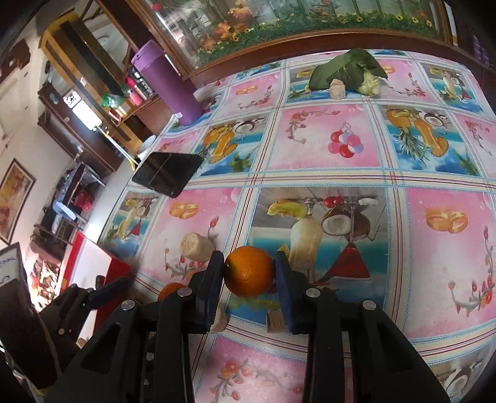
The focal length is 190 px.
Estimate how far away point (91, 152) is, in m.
2.63
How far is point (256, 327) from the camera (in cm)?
12.7
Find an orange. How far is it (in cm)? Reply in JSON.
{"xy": [248, 271], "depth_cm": 10.8}
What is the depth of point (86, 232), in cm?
238.0
